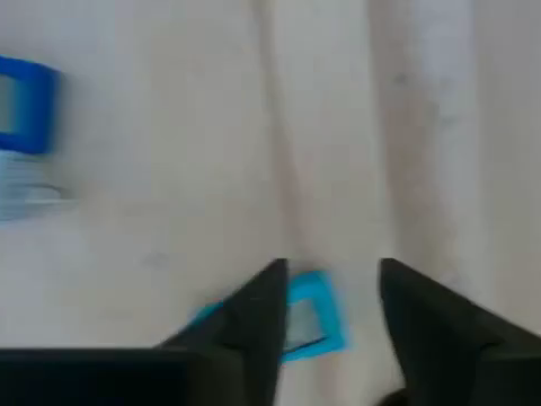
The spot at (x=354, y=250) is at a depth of 7 in.
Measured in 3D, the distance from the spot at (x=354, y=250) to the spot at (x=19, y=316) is 6 in.
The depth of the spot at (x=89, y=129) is 6 in.
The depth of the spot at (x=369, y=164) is 6 in.
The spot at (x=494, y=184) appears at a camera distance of 6 in.
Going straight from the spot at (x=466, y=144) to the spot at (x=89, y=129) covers 6 in.
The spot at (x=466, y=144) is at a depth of 6 in.
